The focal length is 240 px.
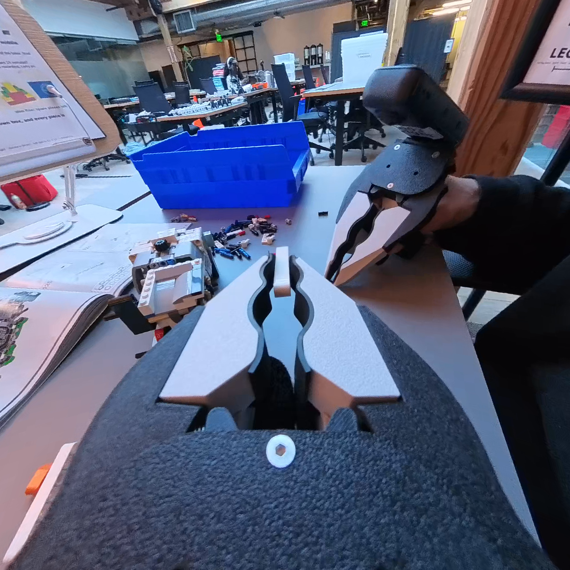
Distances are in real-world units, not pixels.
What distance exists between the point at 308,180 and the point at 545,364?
477 mm

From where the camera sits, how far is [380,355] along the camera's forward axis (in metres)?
0.076

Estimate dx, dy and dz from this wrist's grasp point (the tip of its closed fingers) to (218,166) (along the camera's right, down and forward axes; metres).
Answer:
(-0.111, -0.183, 0.244)

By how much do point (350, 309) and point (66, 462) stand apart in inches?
8.22

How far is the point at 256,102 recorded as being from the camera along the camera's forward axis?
4087mm

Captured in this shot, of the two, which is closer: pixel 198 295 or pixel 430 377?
pixel 430 377

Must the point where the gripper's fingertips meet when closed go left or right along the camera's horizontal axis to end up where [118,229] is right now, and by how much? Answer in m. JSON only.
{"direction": "left", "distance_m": 0.297}

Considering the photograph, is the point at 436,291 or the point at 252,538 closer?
the point at 252,538

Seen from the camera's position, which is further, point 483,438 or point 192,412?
point 483,438

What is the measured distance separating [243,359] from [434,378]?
2.21 inches

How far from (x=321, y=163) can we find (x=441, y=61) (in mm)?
4247

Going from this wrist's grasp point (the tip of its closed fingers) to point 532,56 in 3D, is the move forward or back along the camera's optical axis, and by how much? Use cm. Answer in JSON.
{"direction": "forward", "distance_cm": 24.4}

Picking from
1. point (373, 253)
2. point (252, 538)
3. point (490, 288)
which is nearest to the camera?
point (252, 538)

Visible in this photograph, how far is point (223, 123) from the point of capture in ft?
11.393

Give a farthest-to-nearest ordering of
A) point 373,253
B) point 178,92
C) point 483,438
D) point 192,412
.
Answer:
point 178,92 > point 373,253 > point 483,438 > point 192,412

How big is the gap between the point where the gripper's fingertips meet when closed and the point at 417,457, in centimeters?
11.7

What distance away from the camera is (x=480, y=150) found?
0.596m

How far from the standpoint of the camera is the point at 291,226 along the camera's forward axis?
0.378 meters

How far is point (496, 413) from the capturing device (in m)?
0.169

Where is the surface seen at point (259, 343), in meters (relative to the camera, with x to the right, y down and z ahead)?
(-0.008, 0.019, 0.079)

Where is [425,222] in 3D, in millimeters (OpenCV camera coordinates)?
(127, -56, 215)

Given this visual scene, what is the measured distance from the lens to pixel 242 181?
0.410 metres

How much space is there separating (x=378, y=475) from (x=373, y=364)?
0.102ft

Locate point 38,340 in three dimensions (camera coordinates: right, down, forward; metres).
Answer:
(-0.235, 0.053, 0.228)

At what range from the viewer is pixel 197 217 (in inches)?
17.30

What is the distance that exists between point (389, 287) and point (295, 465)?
0.776 feet

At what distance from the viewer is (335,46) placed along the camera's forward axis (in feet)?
13.471
